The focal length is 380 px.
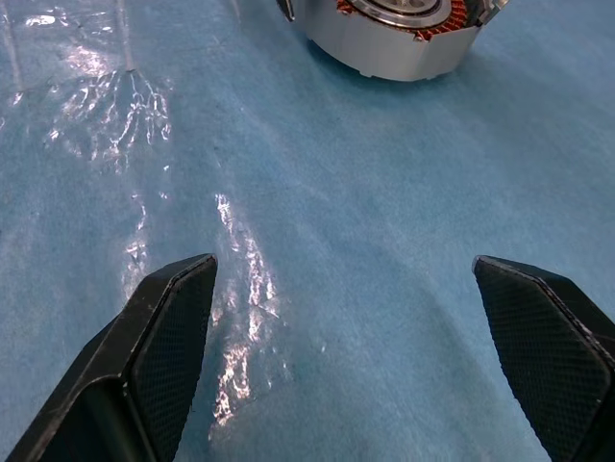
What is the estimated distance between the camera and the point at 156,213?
0.460 feet

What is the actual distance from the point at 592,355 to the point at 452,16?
173 millimetres

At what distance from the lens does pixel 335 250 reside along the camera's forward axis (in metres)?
0.14

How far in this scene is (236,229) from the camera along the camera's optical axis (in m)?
0.14

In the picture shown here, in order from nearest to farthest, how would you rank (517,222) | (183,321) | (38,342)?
(183,321), (38,342), (517,222)

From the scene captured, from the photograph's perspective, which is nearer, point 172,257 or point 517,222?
point 172,257

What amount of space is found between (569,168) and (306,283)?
153mm

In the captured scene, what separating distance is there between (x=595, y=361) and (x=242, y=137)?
142 mm

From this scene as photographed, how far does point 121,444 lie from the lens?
0.190ft

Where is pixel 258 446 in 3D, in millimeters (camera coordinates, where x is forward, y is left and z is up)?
(109, 13, -61)

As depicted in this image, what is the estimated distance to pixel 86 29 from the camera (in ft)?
0.60

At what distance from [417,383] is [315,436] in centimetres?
3.8

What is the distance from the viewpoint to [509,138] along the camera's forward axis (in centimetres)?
19.4

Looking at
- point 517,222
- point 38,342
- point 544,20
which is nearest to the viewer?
point 38,342

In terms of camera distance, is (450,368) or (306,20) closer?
(450,368)

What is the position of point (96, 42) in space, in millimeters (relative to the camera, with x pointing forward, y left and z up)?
(179, 98, 91)

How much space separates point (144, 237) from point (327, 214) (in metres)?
0.07

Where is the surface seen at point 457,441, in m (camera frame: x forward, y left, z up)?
(0.119, -0.049, -0.065)

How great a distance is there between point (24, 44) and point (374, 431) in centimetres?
21.5

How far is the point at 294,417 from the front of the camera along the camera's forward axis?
11.4 centimetres

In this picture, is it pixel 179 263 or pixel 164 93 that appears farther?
pixel 164 93

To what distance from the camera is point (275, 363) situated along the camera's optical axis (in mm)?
121

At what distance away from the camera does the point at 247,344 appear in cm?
12.2
